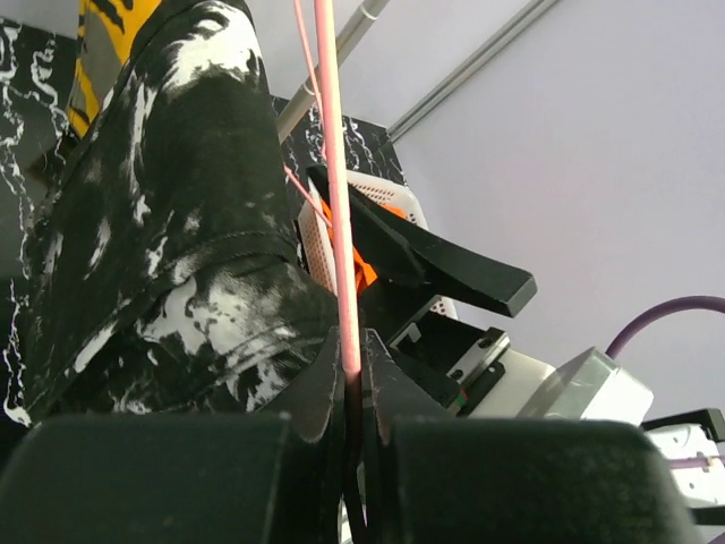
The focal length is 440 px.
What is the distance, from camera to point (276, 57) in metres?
0.796

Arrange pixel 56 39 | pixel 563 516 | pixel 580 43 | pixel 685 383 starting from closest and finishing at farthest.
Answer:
pixel 563 516 → pixel 56 39 → pixel 685 383 → pixel 580 43

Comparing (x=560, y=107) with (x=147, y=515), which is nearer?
(x=147, y=515)

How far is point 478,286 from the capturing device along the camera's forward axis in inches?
7.45

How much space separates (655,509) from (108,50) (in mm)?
610

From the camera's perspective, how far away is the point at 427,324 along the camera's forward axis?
0.228 metres

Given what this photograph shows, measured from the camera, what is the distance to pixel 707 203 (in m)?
0.697

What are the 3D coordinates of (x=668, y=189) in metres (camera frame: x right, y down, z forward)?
(0.510, -0.144, 0.731)

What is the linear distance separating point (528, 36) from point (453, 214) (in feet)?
1.277

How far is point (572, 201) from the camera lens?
83.9cm

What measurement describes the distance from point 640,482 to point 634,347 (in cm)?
87.4

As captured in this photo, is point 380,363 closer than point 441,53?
Yes

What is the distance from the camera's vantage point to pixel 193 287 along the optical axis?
0.550 ft

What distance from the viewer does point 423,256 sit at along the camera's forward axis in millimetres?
203

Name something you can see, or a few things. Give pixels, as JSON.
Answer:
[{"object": "pink hanger", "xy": [333, 170]}]

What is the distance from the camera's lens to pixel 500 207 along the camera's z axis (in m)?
0.944

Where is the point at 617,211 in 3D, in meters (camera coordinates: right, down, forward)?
(0.455, -0.116, 0.786)

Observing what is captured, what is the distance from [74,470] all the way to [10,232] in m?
0.597
